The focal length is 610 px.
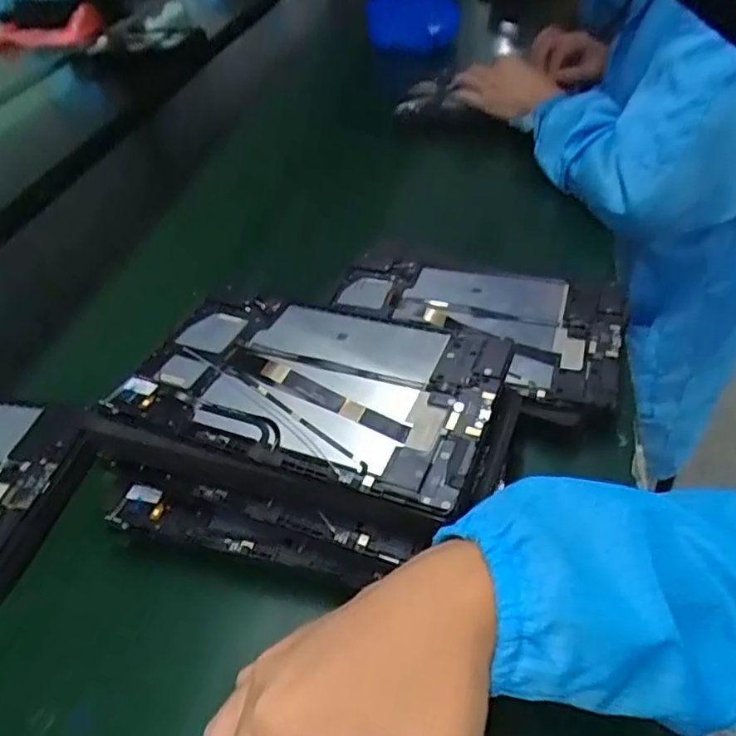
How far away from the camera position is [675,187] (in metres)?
0.57

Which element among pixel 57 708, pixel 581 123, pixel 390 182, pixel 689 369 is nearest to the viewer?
pixel 57 708

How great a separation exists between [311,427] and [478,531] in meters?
0.13

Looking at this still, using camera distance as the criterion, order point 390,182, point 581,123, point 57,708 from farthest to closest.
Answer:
point 390,182
point 581,123
point 57,708

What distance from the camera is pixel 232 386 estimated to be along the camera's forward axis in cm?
40.4

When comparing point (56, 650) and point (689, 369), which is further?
point (689, 369)

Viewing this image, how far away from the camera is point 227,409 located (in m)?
0.39

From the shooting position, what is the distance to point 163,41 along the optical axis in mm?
1223

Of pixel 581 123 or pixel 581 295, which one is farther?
pixel 581 123

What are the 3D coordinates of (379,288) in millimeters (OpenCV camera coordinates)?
(10, -70, 539)

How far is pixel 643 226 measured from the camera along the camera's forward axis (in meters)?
0.61

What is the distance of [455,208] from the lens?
0.99m

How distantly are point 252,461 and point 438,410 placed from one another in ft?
0.38

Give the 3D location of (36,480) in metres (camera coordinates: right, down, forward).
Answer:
(-0.229, 0.078, 0.421)

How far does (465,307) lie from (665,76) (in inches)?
10.98

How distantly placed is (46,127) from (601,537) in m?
1.47

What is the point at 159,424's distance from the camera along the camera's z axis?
383 millimetres

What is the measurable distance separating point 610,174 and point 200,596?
504 millimetres

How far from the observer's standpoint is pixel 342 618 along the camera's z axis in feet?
0.84

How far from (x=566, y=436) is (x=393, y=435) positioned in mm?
141

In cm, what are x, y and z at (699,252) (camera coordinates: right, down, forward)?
(35.8, -12.5, 65.9)

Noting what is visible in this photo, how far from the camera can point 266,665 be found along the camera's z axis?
0.26 metres

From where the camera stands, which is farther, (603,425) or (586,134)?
(586,134)
